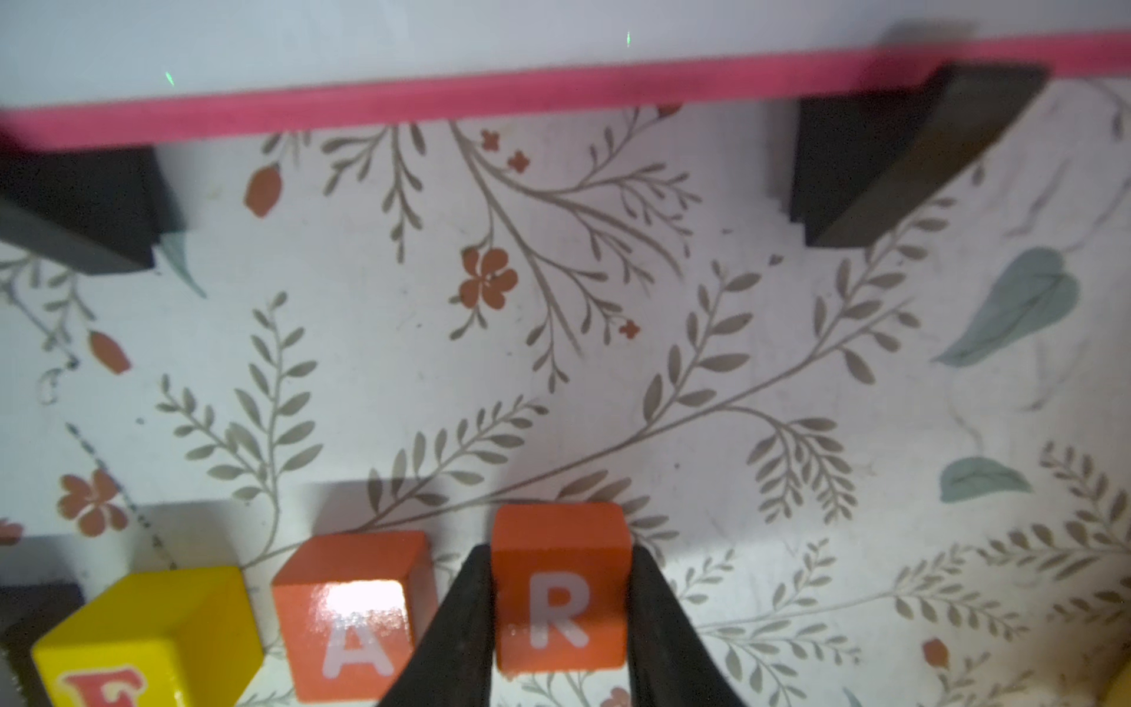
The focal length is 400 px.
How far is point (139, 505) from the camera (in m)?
0.10
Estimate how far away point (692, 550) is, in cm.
10.0
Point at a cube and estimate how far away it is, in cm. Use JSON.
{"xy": [162, 641], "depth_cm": 8.1}
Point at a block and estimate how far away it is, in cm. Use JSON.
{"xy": [559, 546], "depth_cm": 8.2}
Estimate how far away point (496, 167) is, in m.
0.08
